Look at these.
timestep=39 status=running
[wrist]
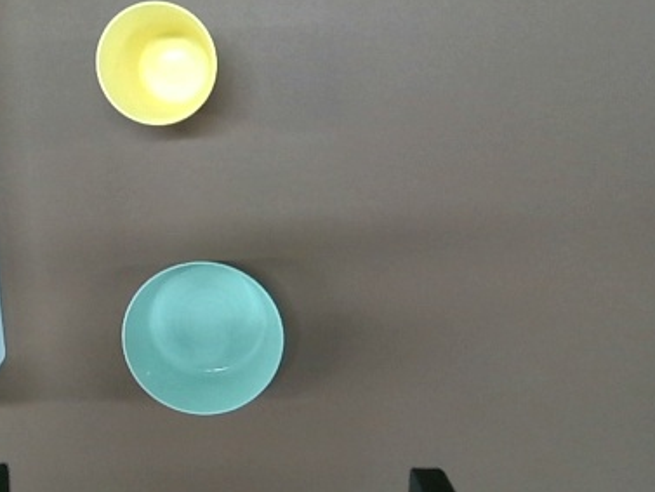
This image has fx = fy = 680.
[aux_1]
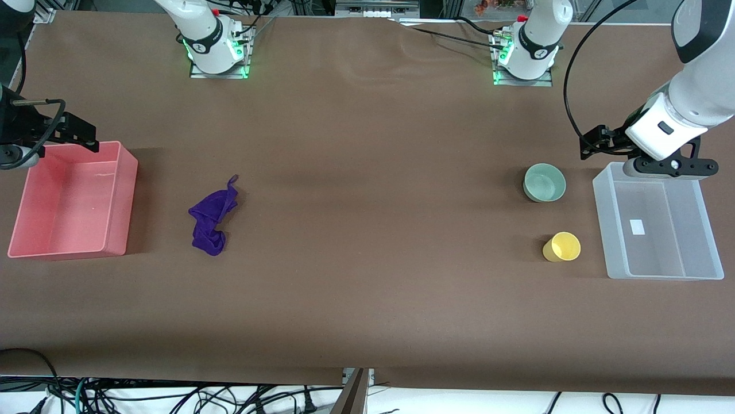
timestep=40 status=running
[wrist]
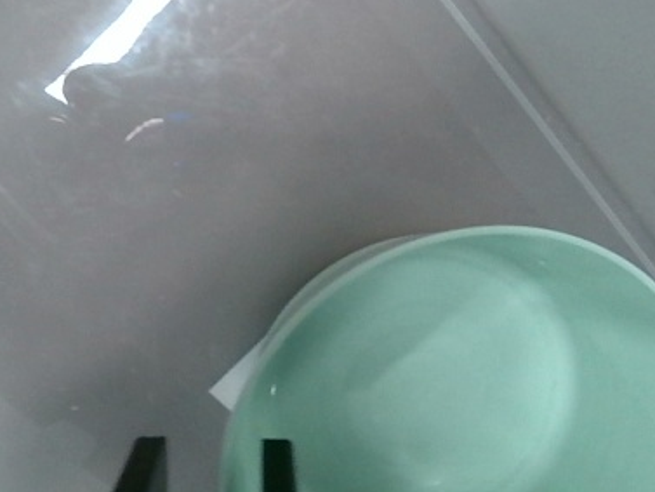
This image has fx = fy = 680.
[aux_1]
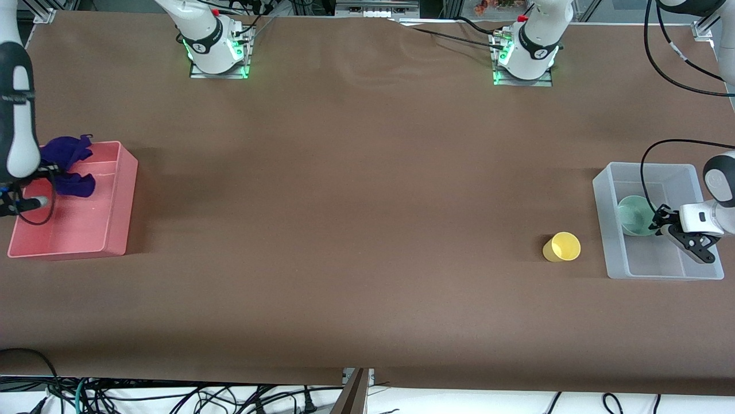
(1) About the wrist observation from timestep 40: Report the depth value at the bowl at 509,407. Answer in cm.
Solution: 21.2
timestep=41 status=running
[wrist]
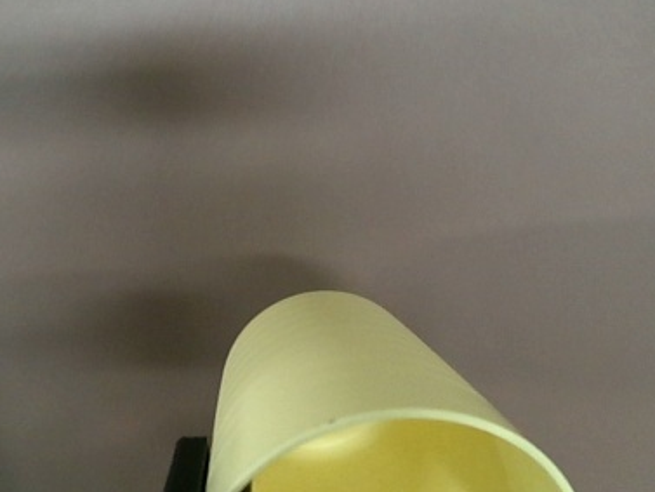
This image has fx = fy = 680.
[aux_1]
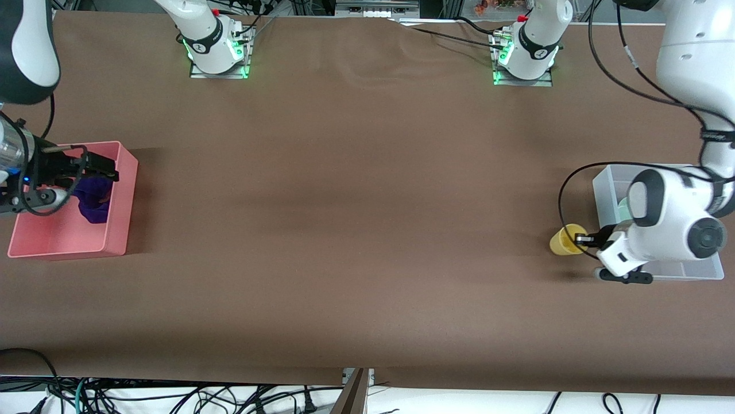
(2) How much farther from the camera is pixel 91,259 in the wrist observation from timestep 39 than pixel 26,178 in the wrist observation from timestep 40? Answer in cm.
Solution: 34.9
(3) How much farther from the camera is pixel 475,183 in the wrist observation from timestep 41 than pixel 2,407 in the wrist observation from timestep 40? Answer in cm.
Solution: 6.1
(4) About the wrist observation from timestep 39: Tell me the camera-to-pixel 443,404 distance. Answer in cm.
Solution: 57.2
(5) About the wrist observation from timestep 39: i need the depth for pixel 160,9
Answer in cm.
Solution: 41.3
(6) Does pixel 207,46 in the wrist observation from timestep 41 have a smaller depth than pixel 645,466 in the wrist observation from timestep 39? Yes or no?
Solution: Yes
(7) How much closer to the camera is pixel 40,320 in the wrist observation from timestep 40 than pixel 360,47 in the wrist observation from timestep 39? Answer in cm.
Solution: 32.2
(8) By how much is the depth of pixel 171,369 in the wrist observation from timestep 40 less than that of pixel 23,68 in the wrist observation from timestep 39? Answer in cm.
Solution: 29.1
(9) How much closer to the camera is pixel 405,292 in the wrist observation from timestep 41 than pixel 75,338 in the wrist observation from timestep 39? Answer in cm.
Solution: 27.8
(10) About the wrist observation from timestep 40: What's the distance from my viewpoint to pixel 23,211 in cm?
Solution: 17.1
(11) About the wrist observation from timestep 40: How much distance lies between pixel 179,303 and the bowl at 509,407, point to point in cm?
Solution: 10.5
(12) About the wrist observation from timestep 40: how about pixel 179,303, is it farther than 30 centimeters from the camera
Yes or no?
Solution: No
